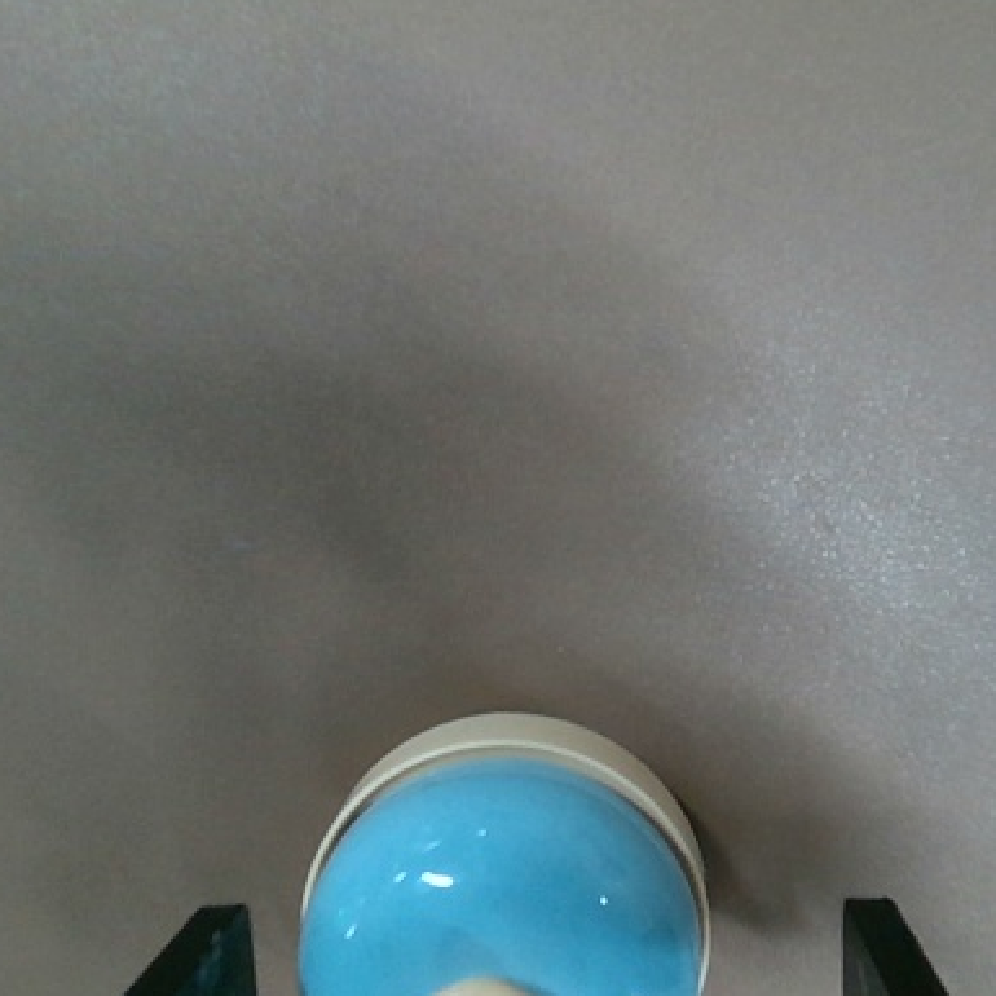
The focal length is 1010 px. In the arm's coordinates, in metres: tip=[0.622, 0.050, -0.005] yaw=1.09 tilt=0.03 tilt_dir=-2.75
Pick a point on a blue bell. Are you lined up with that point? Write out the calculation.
Blue bell: at (505, 966)
Where the gripper would land: (547, 919)
Gap right in the picture: about -0.002 m
Gap up in the picture: about 0.011 m (measured in the arm's xy plane; from this camera angle, the point appears below the landing spot)
Picture right, in the arm's axes = (cos(yaw), sin(yaw)) = (cos(1.09), sin(1.09)) = (0.462, 0.887)
Picture up, in the arm's axes = (-sin(yaw), cos(yaw)) = (-0.887, 0.462)
Move = gap right * picture right + gap up * picture up = -0.002 * (0.462, 0.887) + 0.011 * (-0.887, 0.462) = (-0.011, 0.003) m
Target = tip + move = (0.622, 0.050) + (-0.011, 0.003) = (0.611, 0.053) m
Length of the move = sqrt((-0.011)^2 + 0.003^2) = 0.011 m
Lined up (within 0.02 m)? 0.011 < 0.02, so yes
